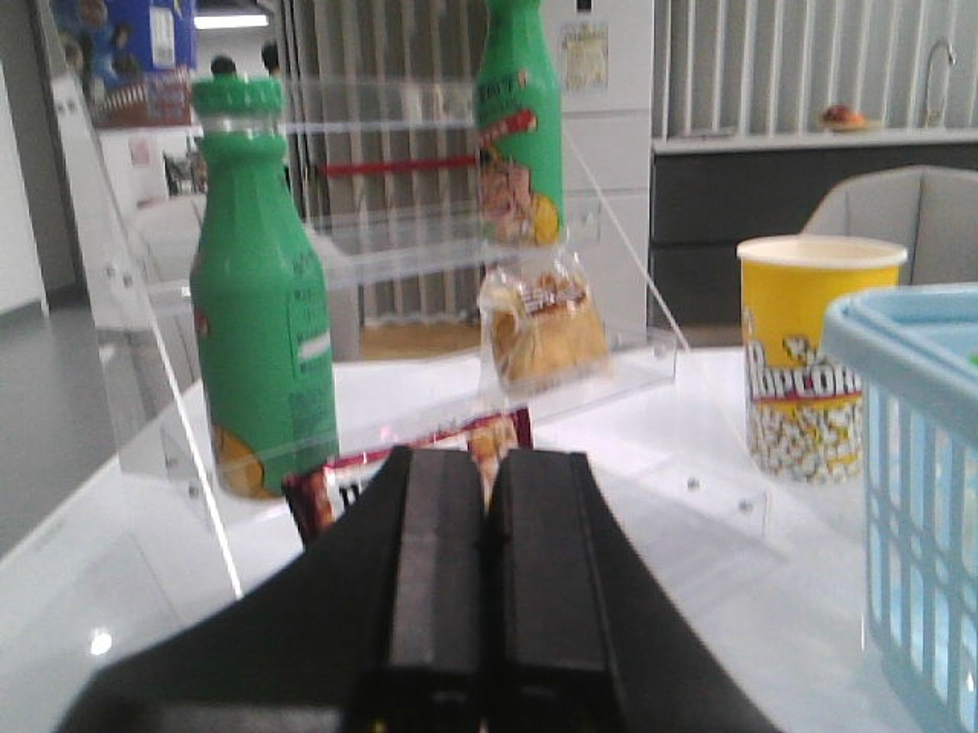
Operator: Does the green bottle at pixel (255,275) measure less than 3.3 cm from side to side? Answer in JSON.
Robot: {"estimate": false}
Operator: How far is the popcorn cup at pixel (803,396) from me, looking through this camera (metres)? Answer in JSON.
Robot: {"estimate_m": 0.57}
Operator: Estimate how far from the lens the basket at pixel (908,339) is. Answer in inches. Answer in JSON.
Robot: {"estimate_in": 12}
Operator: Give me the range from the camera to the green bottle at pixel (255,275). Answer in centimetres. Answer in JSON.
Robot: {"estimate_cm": 36}
